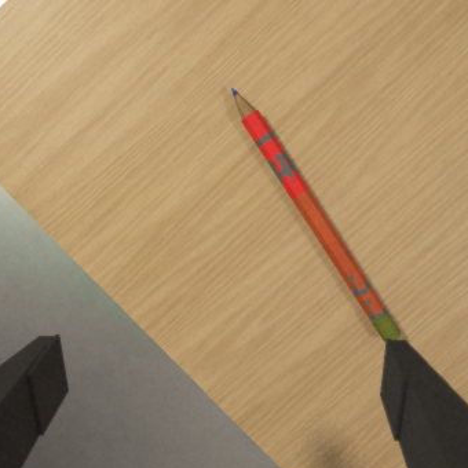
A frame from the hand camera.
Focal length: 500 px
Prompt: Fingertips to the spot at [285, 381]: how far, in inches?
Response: Distance is 4.3 inches.

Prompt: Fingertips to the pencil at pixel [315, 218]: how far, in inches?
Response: Distance is 3.9 inches.

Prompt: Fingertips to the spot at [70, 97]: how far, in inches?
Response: Distance is 5.4 inches.

